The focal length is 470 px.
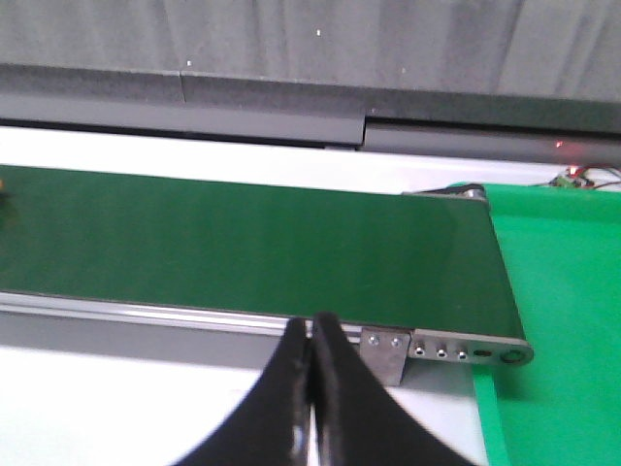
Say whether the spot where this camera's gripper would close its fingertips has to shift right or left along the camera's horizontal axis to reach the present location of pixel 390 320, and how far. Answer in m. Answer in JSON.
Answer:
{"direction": "right", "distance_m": 0.051}

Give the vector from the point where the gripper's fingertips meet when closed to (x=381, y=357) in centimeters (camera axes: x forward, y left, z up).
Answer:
(22.0, -4.7, -6.3)

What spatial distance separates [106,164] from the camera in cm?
57.1

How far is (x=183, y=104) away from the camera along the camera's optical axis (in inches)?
22.12

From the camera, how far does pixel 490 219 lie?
1.313 feet

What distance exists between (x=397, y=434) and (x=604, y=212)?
50.3 centimetres

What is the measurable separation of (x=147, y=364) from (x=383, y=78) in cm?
37.7

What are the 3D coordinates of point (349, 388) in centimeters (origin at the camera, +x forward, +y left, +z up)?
(8.1, -0.6, -2.8)

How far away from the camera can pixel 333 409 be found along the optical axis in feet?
0.251

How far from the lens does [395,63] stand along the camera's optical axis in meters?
0.561

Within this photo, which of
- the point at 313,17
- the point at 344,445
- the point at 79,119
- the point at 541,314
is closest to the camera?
the point at 344,445

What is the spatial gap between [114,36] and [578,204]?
0.568 meters

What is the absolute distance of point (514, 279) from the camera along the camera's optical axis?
1.420 ft

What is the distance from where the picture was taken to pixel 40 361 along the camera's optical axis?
37.3cm

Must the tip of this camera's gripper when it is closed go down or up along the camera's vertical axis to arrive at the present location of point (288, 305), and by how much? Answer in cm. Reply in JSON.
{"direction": "down", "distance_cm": 2.6}

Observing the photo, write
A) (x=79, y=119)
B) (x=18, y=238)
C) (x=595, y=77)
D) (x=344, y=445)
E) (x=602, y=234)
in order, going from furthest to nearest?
(x=79, y=119), (x=595, y=77), (x=602, y=234), (x=18, y=238), (x=344, y=445)

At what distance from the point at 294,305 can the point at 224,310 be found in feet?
0.159

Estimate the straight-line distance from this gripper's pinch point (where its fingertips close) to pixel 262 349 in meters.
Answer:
0.279

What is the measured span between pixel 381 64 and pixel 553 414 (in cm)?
40.0

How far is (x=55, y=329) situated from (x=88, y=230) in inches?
3.47

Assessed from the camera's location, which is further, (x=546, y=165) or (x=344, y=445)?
(x=546, y=165)

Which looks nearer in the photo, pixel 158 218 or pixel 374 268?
pixel 374 268

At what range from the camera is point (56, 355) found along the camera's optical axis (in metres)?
0.377

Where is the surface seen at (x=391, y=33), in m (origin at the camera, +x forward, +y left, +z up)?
(0.631, -0.102, 0.250)

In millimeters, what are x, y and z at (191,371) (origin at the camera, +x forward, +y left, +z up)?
(370, 95, -115)

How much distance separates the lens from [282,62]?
0.554 m

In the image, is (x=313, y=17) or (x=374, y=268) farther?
(x=313, y=17)
